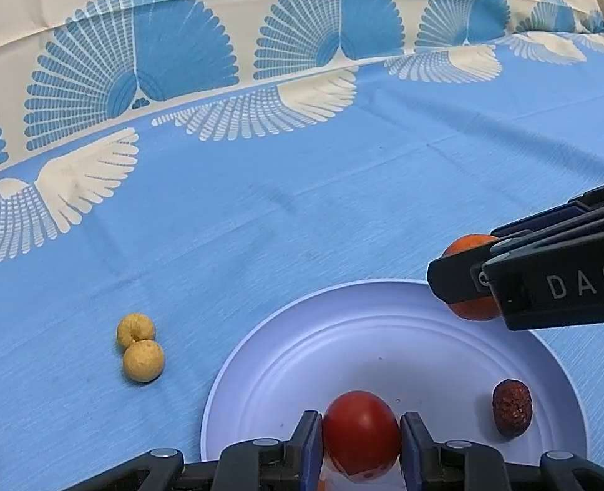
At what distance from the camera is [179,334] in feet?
1.005

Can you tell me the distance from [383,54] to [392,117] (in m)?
0.246

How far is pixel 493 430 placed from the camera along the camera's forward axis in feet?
0.743

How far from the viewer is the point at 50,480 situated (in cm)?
22.3

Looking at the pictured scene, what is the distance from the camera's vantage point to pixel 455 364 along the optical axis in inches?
10.34

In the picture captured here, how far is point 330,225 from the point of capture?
381 mm

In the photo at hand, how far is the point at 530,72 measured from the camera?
2.248 feet

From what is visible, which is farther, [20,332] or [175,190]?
[175,190]

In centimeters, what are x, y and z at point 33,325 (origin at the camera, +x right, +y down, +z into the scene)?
(-21.5, 5.4, 32.0)

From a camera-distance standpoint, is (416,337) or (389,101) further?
(389,101)

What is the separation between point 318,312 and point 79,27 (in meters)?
0.438

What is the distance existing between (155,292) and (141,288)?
0.043 ft

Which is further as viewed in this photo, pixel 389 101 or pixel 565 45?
pixel 565 45

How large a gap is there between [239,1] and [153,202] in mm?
313

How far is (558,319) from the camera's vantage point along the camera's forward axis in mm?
104

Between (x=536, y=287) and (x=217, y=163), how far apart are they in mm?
401

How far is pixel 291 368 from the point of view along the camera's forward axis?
0.268 m

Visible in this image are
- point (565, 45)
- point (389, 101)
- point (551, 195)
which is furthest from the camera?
point (565, 45)

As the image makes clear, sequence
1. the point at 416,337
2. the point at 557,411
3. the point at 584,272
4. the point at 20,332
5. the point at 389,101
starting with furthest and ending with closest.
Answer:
the point at 389,101 → the point at 20,332 → the point at 416,337 → the point at 557,411 → the point at 584,272

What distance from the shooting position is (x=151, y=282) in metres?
0.346

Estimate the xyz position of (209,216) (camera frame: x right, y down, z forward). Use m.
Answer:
(-0.081, -0.026, 0.402)

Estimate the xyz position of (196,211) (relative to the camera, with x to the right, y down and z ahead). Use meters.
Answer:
(-0.095, -0.032, 0.408)

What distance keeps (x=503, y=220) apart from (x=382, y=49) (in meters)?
0.453
